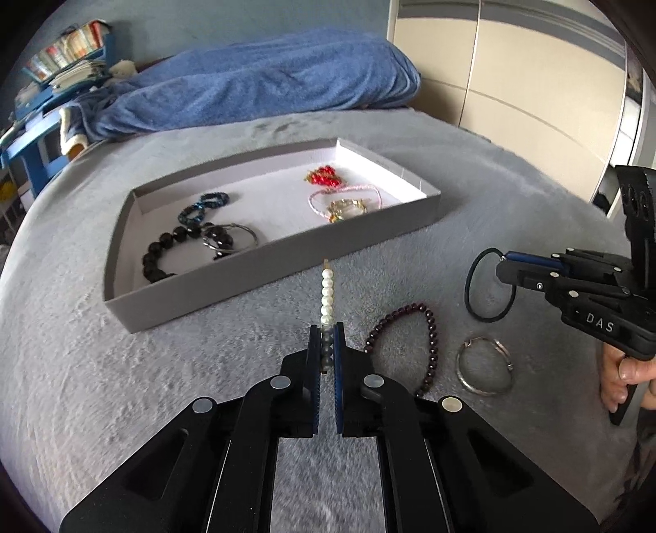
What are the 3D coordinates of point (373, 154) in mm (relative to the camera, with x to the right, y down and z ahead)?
(57, -146, 289)

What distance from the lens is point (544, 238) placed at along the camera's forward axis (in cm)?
25.6

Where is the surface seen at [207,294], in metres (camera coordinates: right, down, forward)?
(-0.078, 0.015, 0.150)

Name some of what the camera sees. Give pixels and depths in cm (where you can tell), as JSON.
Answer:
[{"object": "dark red bead bracelet", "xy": [432, 334]}, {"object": "silver hoop", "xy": [234, 238]}, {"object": "blue bracelet", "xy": [203, 207]}, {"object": "blue towel", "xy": [263, 86], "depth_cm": 65.5}, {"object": "grey blanket", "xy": [123, 390]}, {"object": "silver ring", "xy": [484, 369]}]

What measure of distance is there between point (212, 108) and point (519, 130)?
1.36 m

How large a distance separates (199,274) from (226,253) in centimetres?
5.1

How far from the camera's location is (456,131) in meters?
0.65

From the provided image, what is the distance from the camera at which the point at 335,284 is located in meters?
0.18

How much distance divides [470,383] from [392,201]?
0.679 ft

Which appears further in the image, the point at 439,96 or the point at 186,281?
the point at 439,96

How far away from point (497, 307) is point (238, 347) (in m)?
0.20

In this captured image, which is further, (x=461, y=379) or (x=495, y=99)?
(x=495, y=99)

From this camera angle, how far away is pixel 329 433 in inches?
4.27

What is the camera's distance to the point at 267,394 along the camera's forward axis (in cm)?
6.7

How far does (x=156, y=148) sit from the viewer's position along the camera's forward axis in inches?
17.48

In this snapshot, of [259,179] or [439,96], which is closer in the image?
[259,179]

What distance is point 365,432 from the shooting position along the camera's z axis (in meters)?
0.06

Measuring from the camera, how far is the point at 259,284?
6.73 inches
